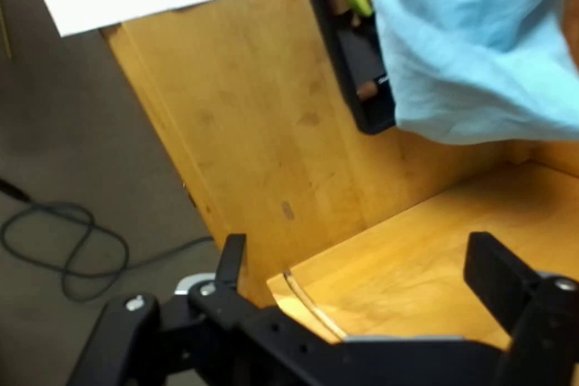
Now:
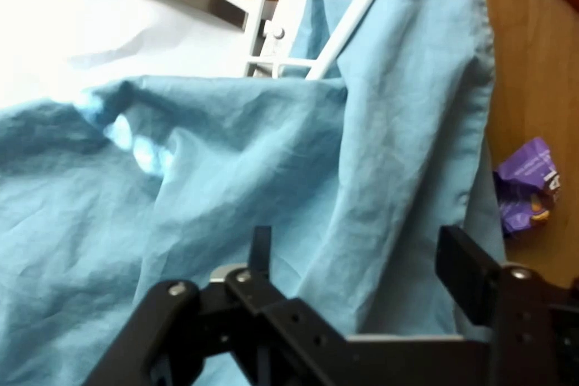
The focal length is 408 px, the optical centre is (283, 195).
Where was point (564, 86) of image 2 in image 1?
out of view
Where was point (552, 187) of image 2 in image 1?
out of view
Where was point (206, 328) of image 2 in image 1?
on the gripper
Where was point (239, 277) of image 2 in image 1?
on the gripper
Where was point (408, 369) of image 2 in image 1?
on the gripper
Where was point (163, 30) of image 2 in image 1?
out of view
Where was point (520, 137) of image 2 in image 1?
out of view
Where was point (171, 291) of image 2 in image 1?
on the gripper
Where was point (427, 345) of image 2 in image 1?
on the gripper
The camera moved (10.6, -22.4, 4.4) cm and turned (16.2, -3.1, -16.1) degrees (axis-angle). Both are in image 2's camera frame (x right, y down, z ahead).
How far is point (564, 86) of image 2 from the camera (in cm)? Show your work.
In image 1: out of view, so can't triangulate
Depth by eye ≈ 27.2 cm
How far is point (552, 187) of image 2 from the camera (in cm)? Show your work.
In image 1: out of view, so can't triangulate
Depth by eye ≈ 25.2 cm
